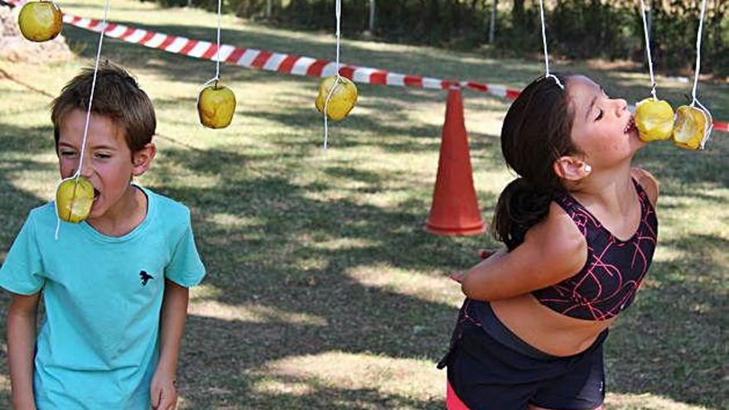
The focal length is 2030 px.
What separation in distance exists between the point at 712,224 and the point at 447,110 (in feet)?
5.70

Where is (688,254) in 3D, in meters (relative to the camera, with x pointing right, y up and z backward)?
(1.78, -0.27, -11.15)

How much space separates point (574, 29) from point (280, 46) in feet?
12.9

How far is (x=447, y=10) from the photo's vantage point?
29243 millimetres

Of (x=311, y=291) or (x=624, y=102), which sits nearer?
(x=624, y=102)

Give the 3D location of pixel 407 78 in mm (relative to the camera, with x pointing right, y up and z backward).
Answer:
(281, 834, -13367)

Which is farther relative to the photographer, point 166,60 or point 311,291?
point 166,60

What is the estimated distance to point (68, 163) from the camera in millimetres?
4373

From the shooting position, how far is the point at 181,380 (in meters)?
7.90

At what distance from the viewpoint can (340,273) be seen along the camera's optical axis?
1035 centimetres

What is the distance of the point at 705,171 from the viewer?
14.6 meters

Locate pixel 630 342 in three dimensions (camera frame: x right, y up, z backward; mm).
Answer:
(1165, -601, -8885)

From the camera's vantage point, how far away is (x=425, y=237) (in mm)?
11461

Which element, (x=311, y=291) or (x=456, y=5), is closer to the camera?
(x=311, y=291)

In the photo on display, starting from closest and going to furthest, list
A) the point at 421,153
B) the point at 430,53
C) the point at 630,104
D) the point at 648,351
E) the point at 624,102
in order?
the point at 624,102 → the point at 648,351 → the point at 421,153 → the point at 630,104 → the point at 430,53

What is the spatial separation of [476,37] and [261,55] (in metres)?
13.9

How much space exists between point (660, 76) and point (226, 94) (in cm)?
1994

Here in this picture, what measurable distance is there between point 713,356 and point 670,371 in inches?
14.1

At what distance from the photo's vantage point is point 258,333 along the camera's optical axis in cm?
887

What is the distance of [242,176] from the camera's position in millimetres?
13367

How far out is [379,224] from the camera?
11.8 metres

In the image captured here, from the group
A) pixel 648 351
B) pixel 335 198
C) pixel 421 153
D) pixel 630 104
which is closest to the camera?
pixel 648 351

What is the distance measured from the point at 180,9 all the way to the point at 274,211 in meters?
22.3
